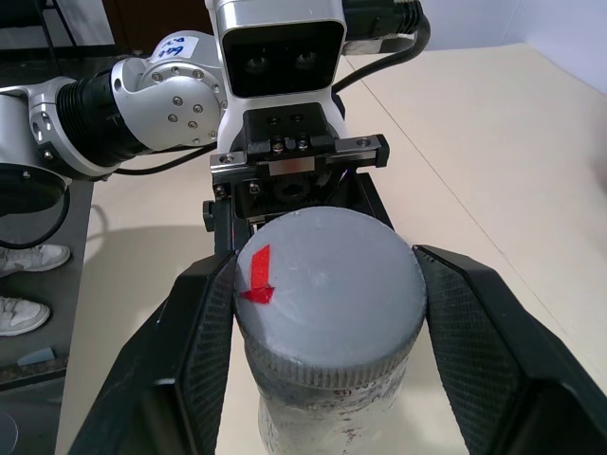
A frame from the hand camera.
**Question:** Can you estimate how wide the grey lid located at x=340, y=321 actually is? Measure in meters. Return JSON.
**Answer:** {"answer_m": 0.046}

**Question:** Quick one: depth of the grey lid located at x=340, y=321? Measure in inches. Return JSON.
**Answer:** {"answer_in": 3.3}

